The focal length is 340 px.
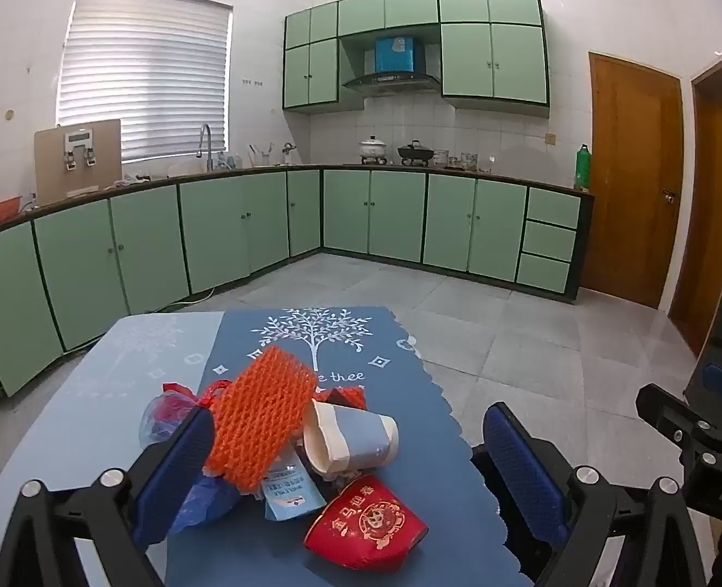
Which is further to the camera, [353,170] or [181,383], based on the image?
[353,170]

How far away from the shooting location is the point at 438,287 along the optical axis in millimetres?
2180

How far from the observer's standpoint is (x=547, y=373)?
1.28 meters

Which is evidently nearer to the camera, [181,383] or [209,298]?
[181,383]

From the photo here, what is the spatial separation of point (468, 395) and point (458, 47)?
228.8 cm

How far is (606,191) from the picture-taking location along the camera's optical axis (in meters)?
2.01

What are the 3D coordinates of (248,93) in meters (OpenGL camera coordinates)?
(-0.943, 1.731, -2.381)

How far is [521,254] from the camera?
2080mm

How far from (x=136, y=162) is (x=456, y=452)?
7.766ft

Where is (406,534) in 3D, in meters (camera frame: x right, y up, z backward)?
(0.036, -0.181, -0.202)

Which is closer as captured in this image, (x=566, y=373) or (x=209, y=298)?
(x=566, y=373)

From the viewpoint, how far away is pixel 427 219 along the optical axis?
7.738ft

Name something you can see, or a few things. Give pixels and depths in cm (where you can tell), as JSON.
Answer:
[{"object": "mesh", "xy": [259, 419]}, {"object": "cloth", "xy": [294, 582], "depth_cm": 18.9}, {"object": "red cup", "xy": [365, 525], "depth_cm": 21.8}]

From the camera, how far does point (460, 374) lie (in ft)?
4.25

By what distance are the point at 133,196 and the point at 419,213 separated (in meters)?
1.88

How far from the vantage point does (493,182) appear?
2028 mm

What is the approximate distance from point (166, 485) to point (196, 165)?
2378 millimetres

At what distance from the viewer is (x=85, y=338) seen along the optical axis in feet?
4.12
